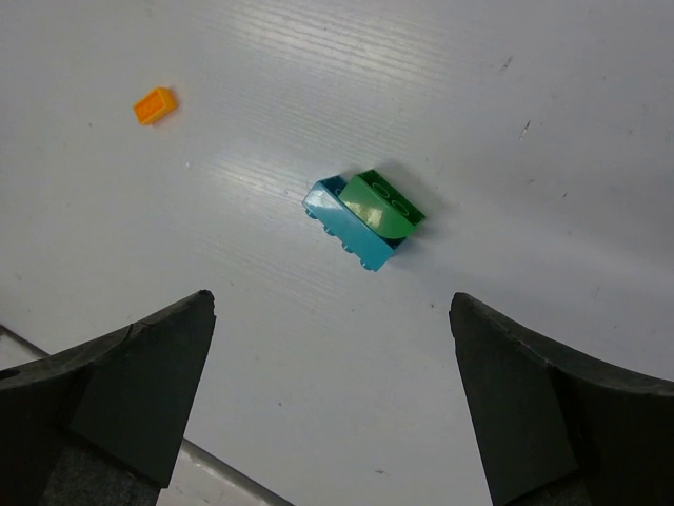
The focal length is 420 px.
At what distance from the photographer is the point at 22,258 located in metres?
0.442

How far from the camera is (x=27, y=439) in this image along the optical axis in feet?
0.210

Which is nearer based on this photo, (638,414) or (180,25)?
(638,414)

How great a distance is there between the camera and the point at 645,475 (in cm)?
5.6

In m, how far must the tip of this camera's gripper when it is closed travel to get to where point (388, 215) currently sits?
0.103

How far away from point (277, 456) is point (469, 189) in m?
0.292

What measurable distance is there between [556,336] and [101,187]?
15.01 inches

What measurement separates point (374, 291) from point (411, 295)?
0.086 ft

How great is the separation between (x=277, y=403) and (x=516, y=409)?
0.978 ft

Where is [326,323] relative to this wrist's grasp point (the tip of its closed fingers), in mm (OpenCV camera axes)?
(-9, 36, 165)

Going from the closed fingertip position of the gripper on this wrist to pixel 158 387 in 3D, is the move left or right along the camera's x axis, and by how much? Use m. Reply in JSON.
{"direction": "left", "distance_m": 0.043}

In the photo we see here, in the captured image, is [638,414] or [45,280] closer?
[638,414]

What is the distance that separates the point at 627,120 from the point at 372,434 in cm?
27.3

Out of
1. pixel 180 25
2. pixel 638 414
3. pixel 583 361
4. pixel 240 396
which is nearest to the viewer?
pixel 638 414

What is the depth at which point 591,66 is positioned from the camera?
209 millimetres

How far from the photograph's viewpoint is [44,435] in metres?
0.067

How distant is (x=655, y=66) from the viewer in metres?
0.200

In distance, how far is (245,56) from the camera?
0.279 m

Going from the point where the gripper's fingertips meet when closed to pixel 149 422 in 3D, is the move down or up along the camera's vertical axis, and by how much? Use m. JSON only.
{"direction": "down", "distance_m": 0.024}

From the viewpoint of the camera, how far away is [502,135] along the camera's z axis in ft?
0.766

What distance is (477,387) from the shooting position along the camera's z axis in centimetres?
11.9

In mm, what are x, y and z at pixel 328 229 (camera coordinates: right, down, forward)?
(-11, -13, 258)

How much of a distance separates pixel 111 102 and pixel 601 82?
0.348 metres

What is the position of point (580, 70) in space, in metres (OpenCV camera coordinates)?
(0.122, -0.093, 0.211)

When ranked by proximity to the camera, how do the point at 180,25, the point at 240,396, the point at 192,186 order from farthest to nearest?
the point at 240,396, the point at 192,186, the point at 180,25

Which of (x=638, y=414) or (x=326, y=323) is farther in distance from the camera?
(x=326, y=323)

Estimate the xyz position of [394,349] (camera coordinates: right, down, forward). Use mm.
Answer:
(35, 71, 298)
